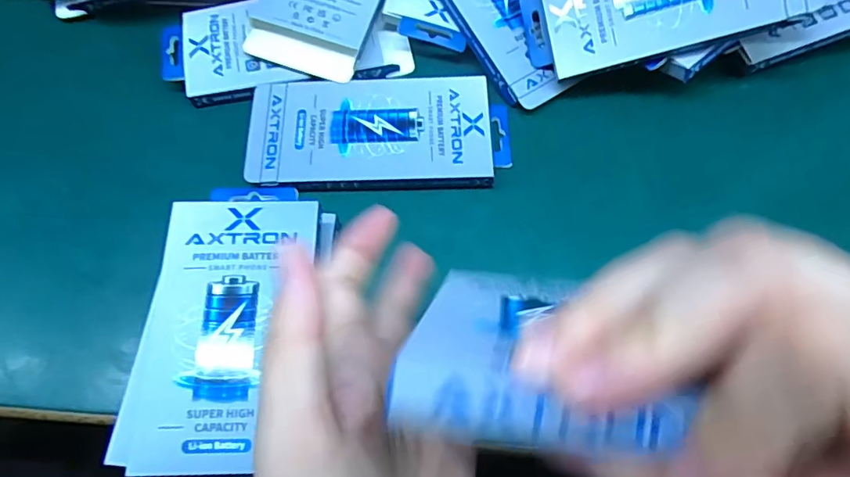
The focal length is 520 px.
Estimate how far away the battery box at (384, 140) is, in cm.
34.3
